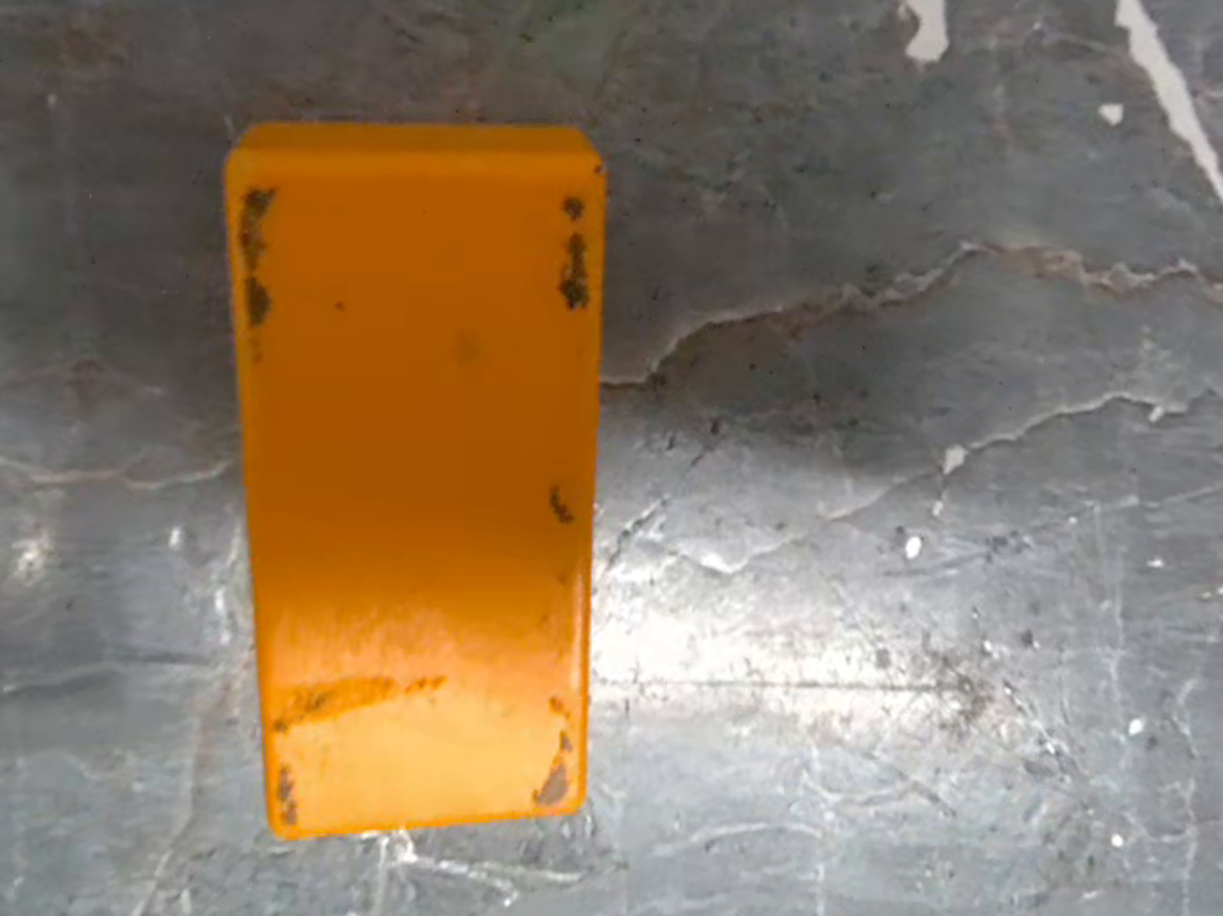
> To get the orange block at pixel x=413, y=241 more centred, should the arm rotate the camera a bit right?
no
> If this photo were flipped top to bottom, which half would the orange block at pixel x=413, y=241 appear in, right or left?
left
